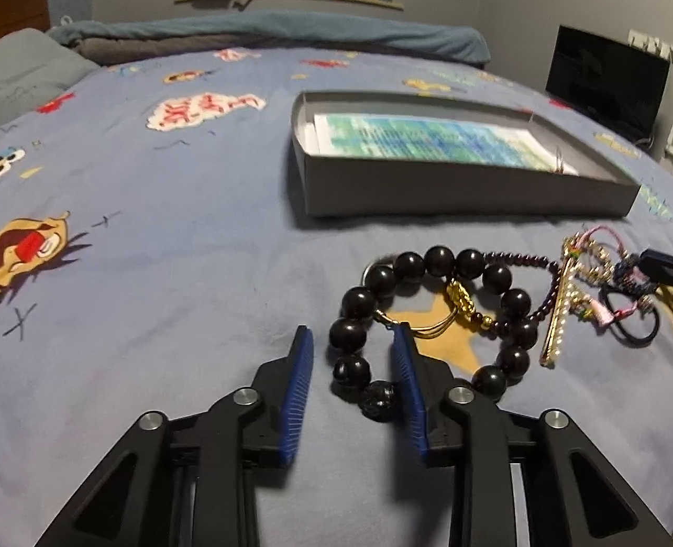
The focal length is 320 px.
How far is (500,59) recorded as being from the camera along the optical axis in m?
1.734

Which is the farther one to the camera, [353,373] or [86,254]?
[86,254]

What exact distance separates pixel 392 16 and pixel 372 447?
8.513 ft

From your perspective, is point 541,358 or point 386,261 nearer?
point 541,358

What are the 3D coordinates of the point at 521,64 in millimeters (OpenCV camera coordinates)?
(1233, -1396, 1567)

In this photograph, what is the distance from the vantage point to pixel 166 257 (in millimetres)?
146

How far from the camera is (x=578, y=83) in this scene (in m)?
1.084

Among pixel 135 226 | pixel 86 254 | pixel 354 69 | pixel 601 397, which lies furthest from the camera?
pixel 354 69

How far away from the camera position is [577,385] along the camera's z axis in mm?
109

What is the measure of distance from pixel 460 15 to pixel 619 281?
2.715m

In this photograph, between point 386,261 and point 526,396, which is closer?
point 526,396

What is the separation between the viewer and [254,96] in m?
0.379

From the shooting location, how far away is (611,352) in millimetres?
117

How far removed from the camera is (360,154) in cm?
24.6

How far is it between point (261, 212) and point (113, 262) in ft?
0.295

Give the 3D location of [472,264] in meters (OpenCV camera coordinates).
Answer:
(0.062, -0.004, 0.139)

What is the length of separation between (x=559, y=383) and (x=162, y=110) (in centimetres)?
45.8

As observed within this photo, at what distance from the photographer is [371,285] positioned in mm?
134

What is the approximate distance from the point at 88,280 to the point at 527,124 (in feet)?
1.499

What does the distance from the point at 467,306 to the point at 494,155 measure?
207 millimetres

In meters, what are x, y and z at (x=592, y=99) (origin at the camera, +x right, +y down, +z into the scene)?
(1.257, -0.846, 1.039)

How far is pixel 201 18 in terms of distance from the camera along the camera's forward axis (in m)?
0.805

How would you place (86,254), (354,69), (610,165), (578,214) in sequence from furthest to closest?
1. (354,69)
2. (610,165)
3. (578,214)
4. (86,254)
